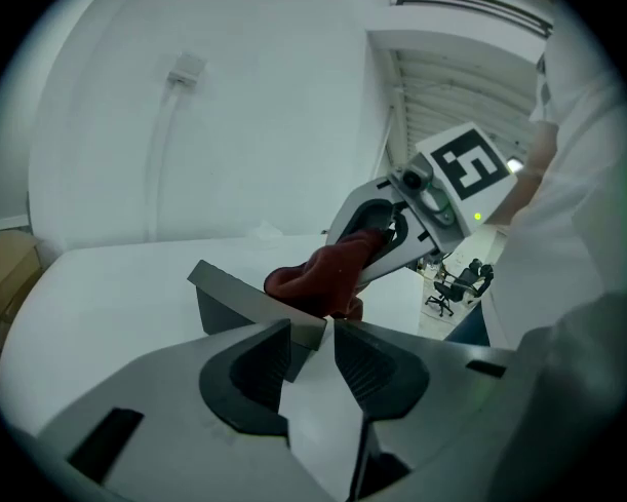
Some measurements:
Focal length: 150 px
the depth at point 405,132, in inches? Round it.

83 in.

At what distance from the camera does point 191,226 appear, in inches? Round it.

17 in.

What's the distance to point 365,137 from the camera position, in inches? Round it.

48 in.

